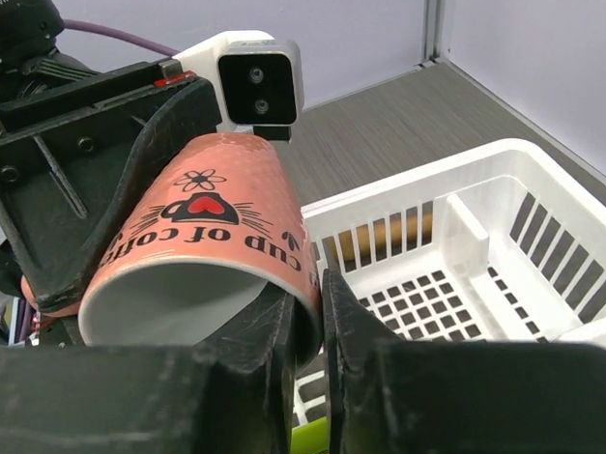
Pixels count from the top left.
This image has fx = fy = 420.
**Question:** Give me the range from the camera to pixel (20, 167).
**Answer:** 0.164 m

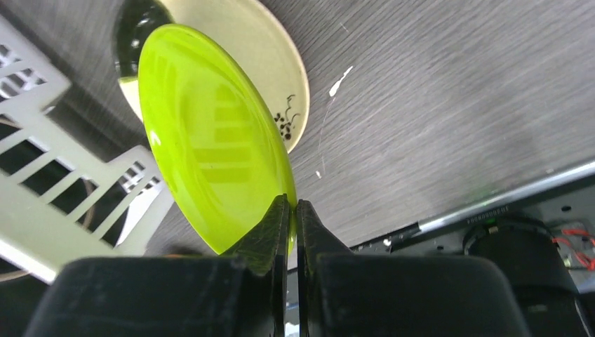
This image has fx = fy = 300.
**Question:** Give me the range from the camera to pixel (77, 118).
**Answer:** 0.299 m

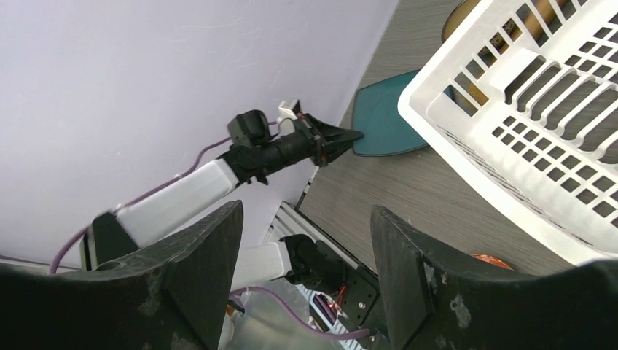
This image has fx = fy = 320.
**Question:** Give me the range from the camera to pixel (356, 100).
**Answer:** 0.661 m

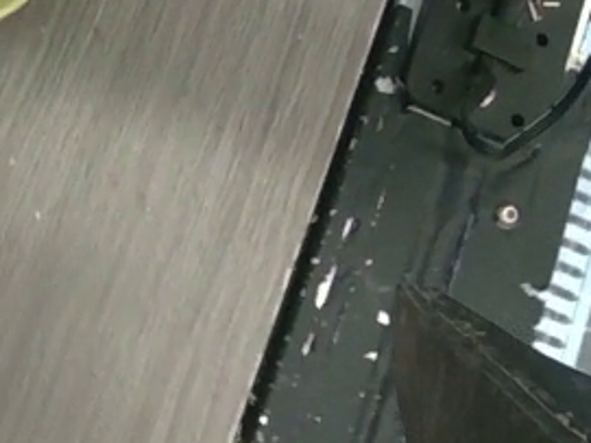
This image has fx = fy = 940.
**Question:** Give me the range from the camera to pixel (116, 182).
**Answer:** 0.384 m

